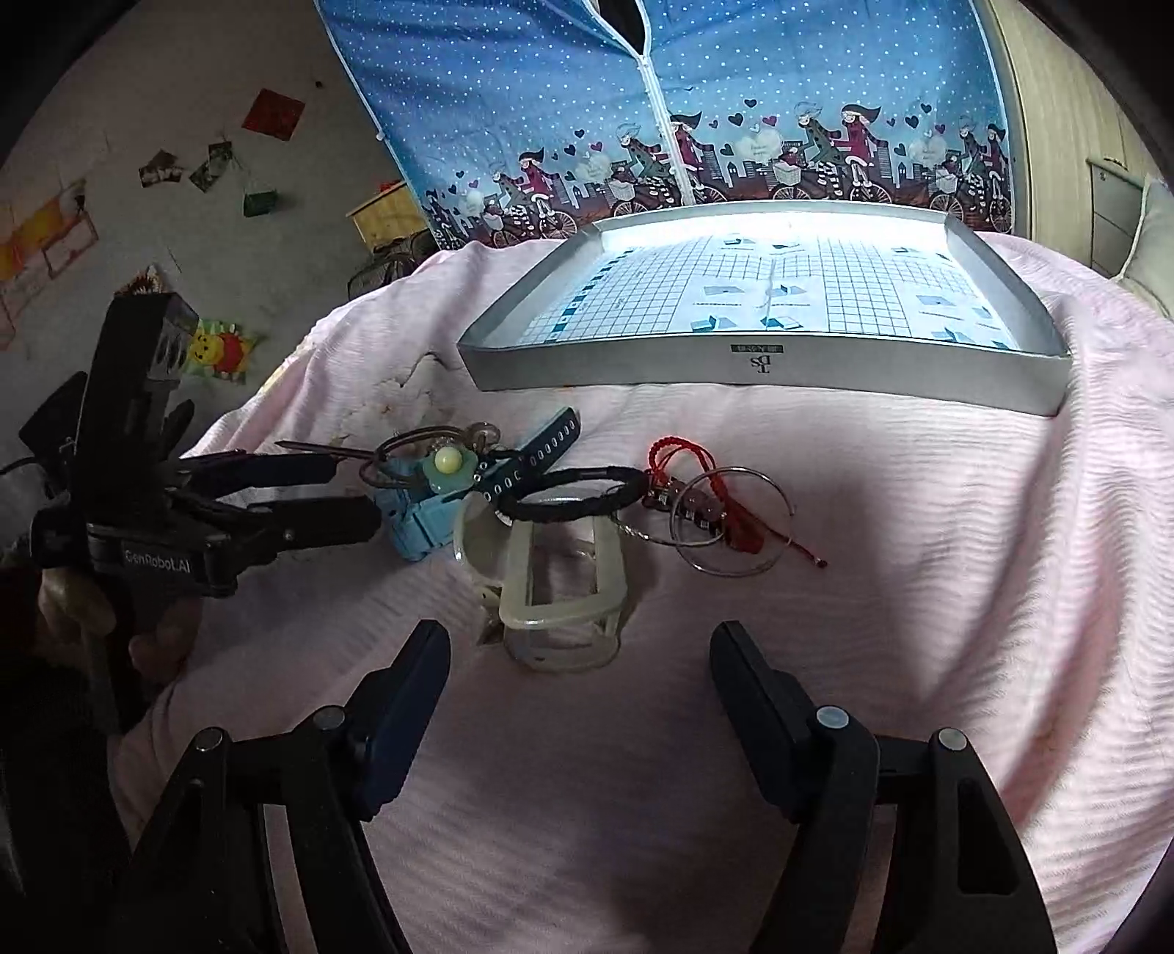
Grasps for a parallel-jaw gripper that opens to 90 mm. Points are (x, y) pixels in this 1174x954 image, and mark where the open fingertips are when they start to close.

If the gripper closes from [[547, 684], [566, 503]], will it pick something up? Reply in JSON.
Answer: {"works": true}

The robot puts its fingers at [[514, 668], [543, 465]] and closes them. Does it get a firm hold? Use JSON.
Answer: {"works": true}

